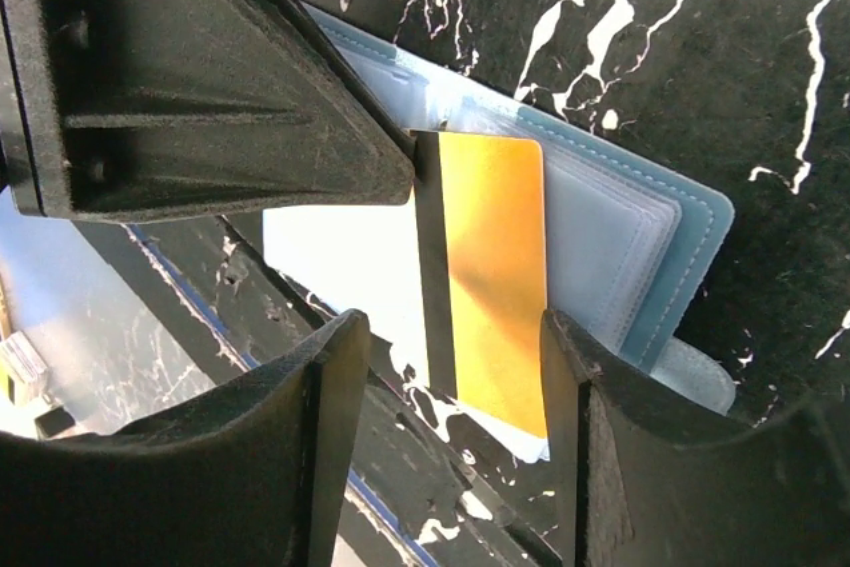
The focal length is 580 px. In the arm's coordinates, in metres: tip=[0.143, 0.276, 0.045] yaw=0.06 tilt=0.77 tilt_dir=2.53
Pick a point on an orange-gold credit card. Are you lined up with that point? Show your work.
Orange-gold credit card: at (478, 200)
Going straight down, the gripper lands at: (496, 290)
Error right in the image ≈ -0.005 m
Error up in the image ≈ 0.026 m
Image right, in the arm's axes = (cos(yaw), sin(yaw)) = (cos(0.06), sin(0.06)) = (0.998, 0.060)
Image up, in the arm's axes = (-sin(yaw), cos(yaw)) = (-0.060, 0.998)
Move = error right * image right + error up * image up = -0.005 * (0.998, 0.060) + 0.026 * (-0.060, 0.998) = (-0.007, 0.026) m
New position = tip + move = (0.143, 0.276) + (-0.007, 0.026) = (0.136, 0.302) m
Distance to move = sqrt((-0.007)^2 + 0.026^2) = 0.027 m
Lined up (within 0.02 m)? 0.027 >= 0.02, so no
